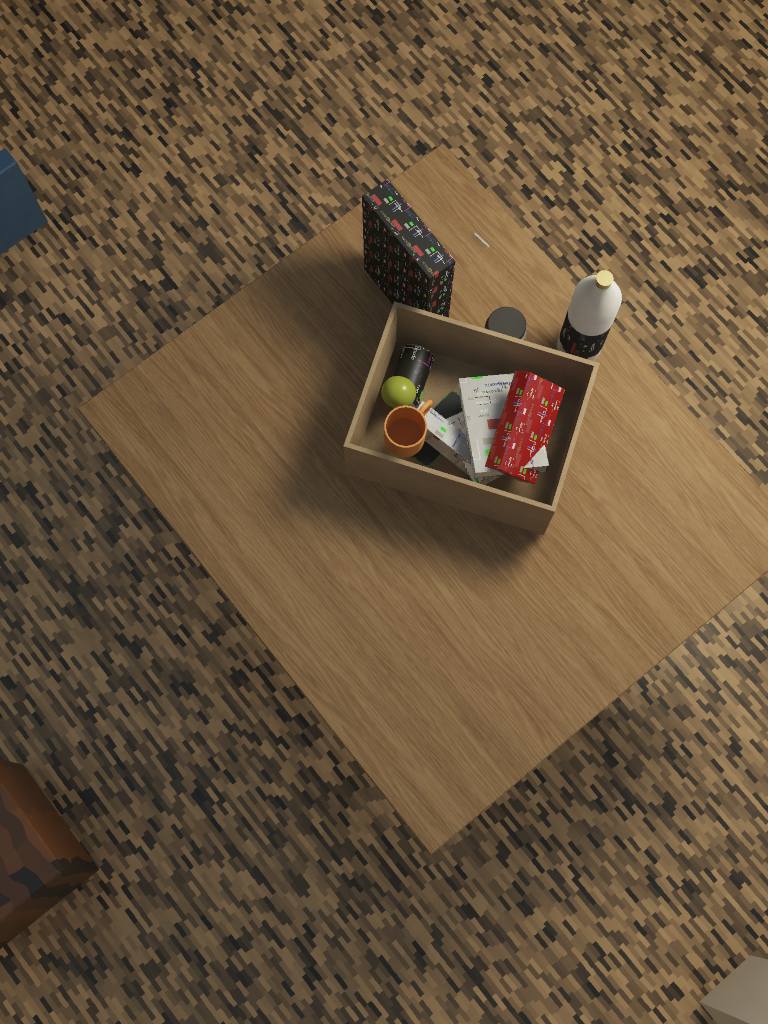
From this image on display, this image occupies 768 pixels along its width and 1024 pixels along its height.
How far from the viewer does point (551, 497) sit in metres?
2.44

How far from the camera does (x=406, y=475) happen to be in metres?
2.40

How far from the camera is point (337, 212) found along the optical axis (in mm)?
3565

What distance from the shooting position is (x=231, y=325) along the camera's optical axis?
259.2 centimetres

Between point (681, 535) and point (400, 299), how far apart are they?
0.71m

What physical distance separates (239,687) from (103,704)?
33.9cm

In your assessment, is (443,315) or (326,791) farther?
(326,791)

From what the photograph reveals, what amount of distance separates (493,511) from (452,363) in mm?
330

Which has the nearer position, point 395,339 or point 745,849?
point 395,339

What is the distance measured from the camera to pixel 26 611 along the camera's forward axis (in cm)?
327.0

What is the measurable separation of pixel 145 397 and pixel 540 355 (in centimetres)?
77.9

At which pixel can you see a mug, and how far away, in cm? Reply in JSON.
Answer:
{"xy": [406, 429], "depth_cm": 241.8}

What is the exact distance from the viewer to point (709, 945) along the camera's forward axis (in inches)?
120.47

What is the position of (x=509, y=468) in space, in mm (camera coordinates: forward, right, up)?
(2359, 229, 79)

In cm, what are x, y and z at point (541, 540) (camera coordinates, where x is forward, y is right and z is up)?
(247.5, 30.2, -5.5)

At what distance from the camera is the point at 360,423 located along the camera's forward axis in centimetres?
241.9

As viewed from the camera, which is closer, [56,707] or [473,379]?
[473,379]

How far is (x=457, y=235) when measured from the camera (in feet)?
8.68

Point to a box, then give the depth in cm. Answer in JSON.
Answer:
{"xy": [524, 425], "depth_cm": 236.5}
